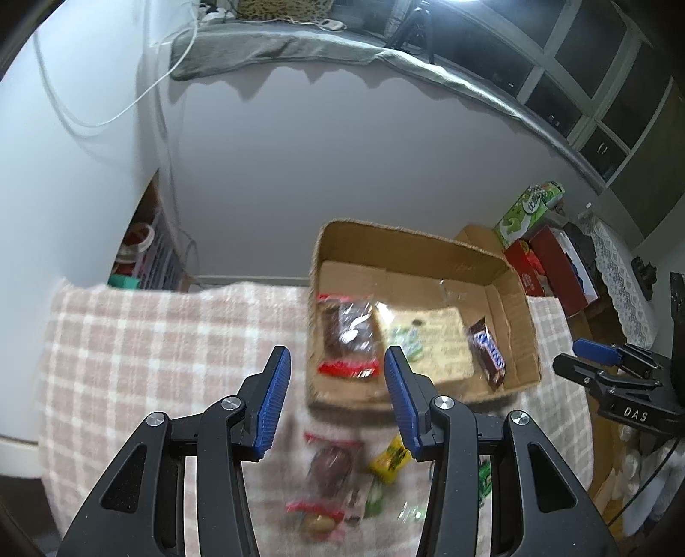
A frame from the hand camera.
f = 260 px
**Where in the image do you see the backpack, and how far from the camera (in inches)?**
I can't spot any backpack.

